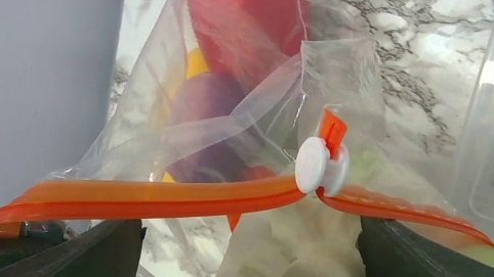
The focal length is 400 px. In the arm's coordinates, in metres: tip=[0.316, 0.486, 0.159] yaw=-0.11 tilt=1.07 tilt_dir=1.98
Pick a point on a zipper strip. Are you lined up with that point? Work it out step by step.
Zipper strip: at (190, 192)
Spot straight below the gripper: (400, 192)
Offset right in the picture ≈ 0.016 m (measured in the arm's xy plane; from this camera angle, the point appears left of the landing spot)
Offset up in the picture ≈ 0.013 m
Picture right, in the arm's axes = (cos(yaw), sin(yaw)) = (cos(-0.11), sin(-0.11)) = (0.994, -0.110)
Picture up, in the arm's axes = (-sin(yaw), cos(yaw)) = (0.110, 0.994)
Move = offset right × picture right + offset up × picture up = 0.016 × (0.994, -0.110) + 0.013 × (0.110, 0.994) = (0.017, 0.011) m
New position = tip + move = (0.316, 0.486) + (0.017, 0.011) = (0.333, 0.497) m
Distance to move = √(0.017² + 0.011²) = 0.02025 m
Lined up (within 0.02 m)? 0.02025 ≥ 0.02, so no
